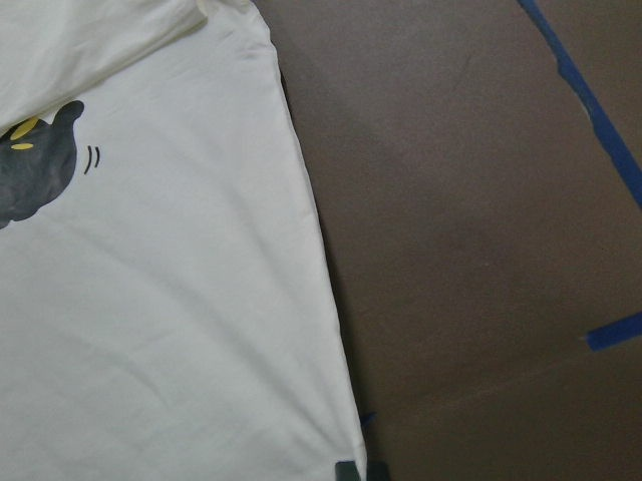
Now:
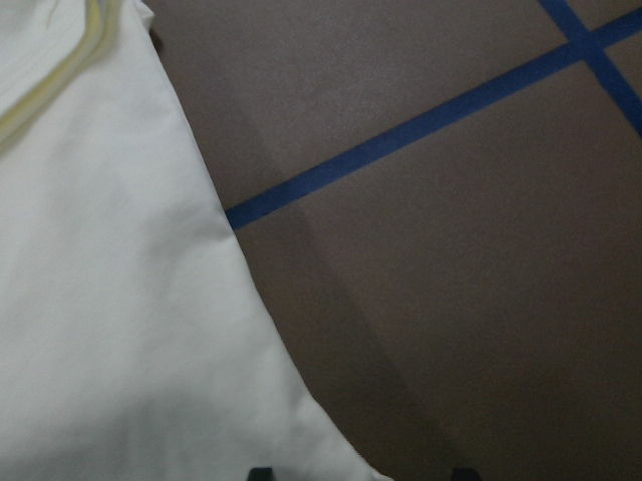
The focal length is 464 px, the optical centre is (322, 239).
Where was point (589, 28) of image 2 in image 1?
out of view
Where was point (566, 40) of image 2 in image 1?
out of view
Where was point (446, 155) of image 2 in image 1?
out of view
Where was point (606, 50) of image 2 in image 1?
out of view
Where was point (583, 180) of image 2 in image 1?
out of view
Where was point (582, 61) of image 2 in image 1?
out of view
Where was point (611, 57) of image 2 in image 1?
out of view
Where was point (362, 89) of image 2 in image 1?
out of view
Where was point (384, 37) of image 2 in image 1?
out of view
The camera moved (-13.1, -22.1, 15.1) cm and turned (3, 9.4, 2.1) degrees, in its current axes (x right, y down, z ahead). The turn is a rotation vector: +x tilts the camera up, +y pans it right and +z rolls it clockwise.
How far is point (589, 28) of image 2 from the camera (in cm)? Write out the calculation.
Match in image 1: out of view, so can't triangulate
Depth ≈ 20.4 cm
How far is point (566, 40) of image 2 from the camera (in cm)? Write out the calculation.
Match in image 1: out of view, so can't triangulate
Depth ≈ 20.4 cm
